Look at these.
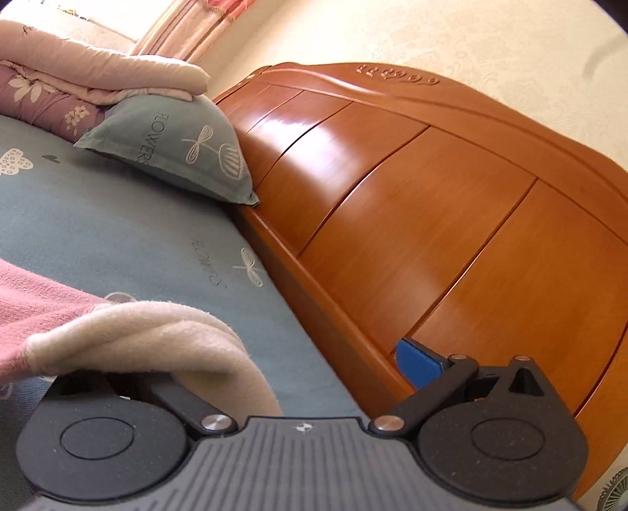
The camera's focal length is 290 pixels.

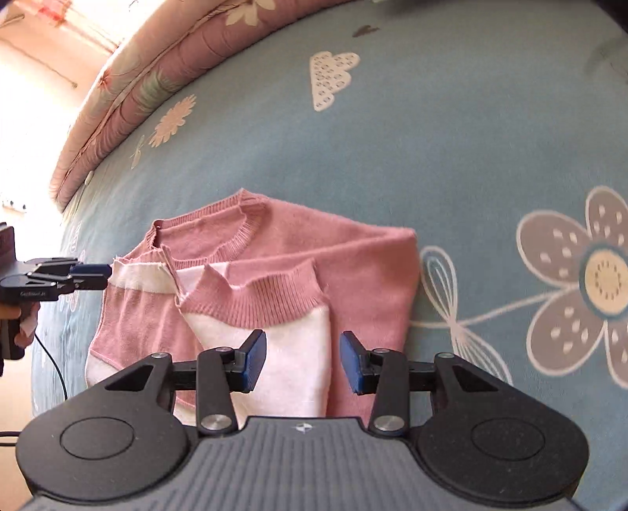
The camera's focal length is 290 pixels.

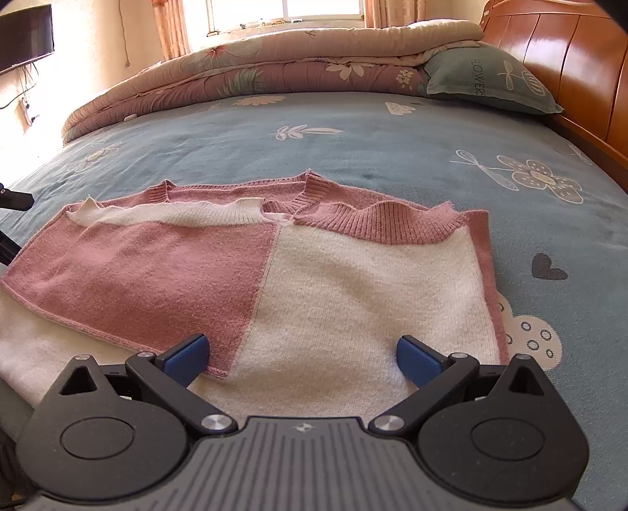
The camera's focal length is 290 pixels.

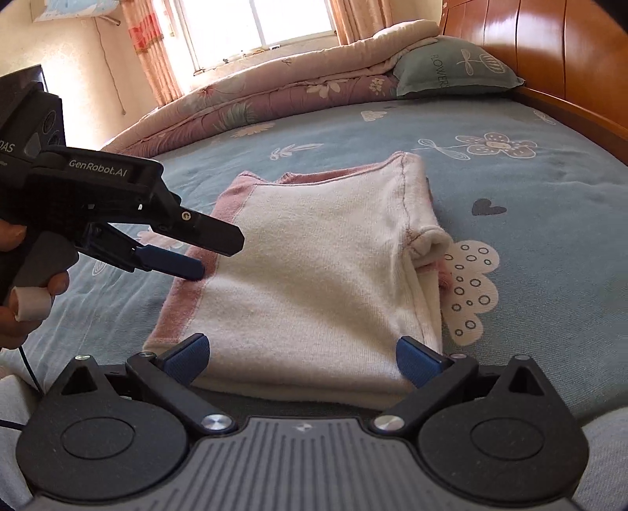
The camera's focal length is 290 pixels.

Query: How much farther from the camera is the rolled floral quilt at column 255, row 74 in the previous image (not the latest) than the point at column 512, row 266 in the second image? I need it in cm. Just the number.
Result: 60.5
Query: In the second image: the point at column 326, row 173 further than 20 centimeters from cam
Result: yes
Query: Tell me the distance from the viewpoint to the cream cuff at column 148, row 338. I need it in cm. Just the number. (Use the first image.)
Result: 7.6
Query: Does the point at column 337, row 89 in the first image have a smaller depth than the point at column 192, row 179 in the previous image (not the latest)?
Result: no
